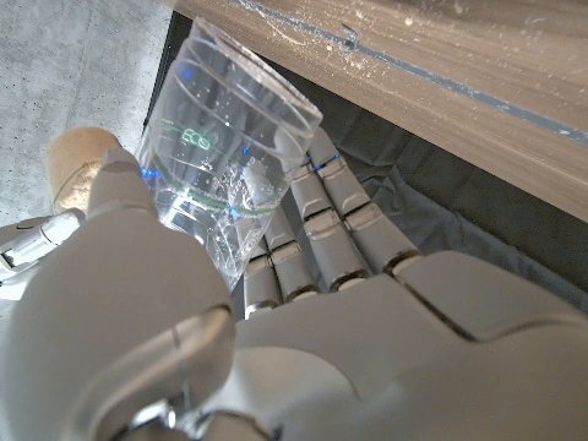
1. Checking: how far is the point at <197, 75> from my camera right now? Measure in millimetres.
96
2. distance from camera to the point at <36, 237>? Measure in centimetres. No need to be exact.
18
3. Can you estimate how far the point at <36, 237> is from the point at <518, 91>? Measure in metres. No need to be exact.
0.34
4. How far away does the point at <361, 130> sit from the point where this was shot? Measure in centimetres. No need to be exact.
55
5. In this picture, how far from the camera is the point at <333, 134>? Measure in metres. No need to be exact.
0.58
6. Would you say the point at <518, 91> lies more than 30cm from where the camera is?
no
